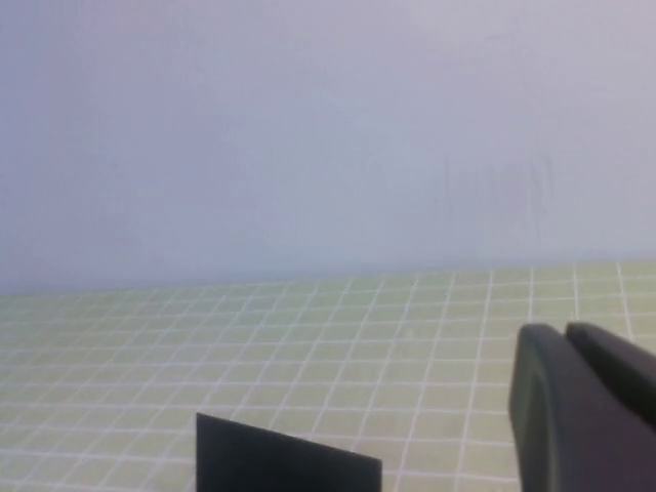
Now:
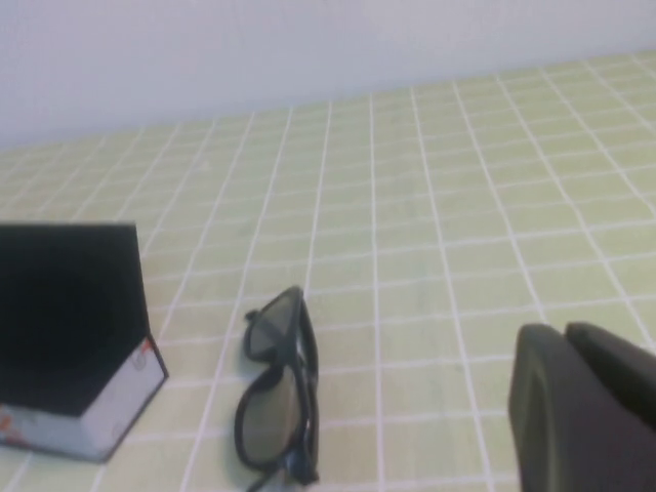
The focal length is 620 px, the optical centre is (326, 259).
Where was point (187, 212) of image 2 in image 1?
[396, 391]
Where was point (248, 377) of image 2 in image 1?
out of view
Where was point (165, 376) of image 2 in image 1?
out of view
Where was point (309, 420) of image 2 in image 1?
out of view
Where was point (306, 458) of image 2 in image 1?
out of view
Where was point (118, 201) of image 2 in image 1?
[332, 365]
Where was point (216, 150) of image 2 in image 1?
[419, 317]
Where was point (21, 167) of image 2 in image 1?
[246, 309]
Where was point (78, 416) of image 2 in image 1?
out of view
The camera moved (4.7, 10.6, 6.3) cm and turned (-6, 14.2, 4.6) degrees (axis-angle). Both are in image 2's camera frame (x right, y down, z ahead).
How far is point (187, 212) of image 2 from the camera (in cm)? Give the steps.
In image 1: (396, 391)
Lens distortion: small
Corrected for the turn = (396, 391) rotated by (6, -14.2, -4.6) degrees = (249, 324)
Disparity in y = 324 - 212 = 112 px
Pixels from centre = 324 - 259 = 65 px
Depth = (focal length * move down - pixels from centre * move ahead) / disparity = (620 * 10.6 - 65 * 6.3) / 112 = (6572 - 409.5) / 112 = 6162.5 / 112 = 55.0 cm
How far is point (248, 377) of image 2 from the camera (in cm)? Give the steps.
In image 1: out of view, so can't triangulate
Depth by eye ~ 36.3 cm
